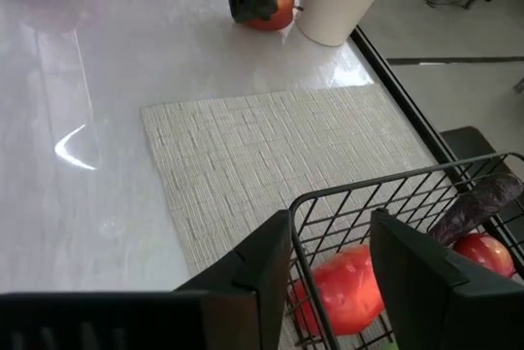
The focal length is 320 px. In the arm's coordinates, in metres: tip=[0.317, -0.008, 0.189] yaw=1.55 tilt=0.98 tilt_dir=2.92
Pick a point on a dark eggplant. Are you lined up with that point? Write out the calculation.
Dark eggplant: at (481, 206)
Where the gripper would land if it went straight down: (251, 320)
Offset right in the picture ≈ 0.204 m
Offset up in the picture ≈ 0.101 m
Picture right, in the arm's axes = (cos(yaw), sin(yaw)) = (cos(1.55), sin(1.55)) = (0.021, 1.000)
Picture up, in the arm's axes = (-sin(yaw), cos(yaw)) = (-1.000, 0.021)
Move = offset right × picture right + offset up × picture up = 0.204 × (0.021, 1.000) + 0.101 × (-1.000, 0.021) = (-0.097, 0.206) m
Goal = tip + move = (0.317, -0.008) + (-0.097, 0.206) = (0.220, 0.198) m
Length of the move = √((-0.097)² + 0.206²) = 0.228 m
Lined up (within 0.02 m)? 0.228 ≥ 0.02, so no
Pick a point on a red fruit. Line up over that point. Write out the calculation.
Red fruit: at (341, 286)
Where the gripper would land if it went straight down: (251, 320)
Offset right in the picture ≈ 0.061 m
Offset up in the picture ≈ 0.019 m
Picture right, in the arm's axes = (cos(yaw), sin(yaw)) = (cos(1.55), sin(1.55)) = (0.021, 1.000)
Picture up, in the arm's axes = (-sin(yaw), cos(yaw)) = (-1.000, 0.021)
Move = offset right × picture right + offset up × picture up = 0.061 × (0.021, 1.000) + 0.019 × (-1.000, 0.021) = (-0.018, 0.061) m
Goal = tip + move = (0.317, -0.008) + (-0.018, 0.061) = (0.299, 0.053) m
Length of the move = √((-0.018)² + 0.061²) = 0.064 m
Already lined up (within 0.02 m)? 0.064 ≥ 0.02, so no
